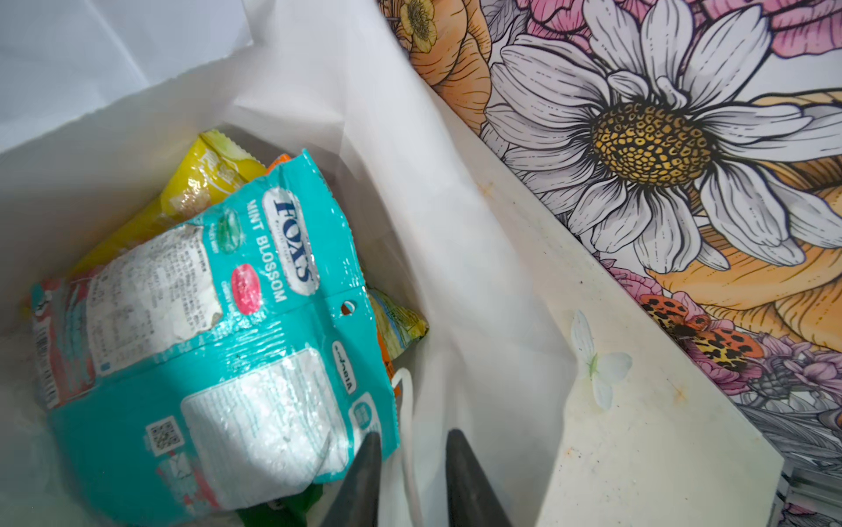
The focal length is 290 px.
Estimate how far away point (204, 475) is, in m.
0.14
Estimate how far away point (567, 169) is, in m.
0.36
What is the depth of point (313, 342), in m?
0.14
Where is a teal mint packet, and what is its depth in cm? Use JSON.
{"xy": [217, 388], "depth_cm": 14.1}
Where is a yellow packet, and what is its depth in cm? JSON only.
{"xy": [217, 167], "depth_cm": 16.5}
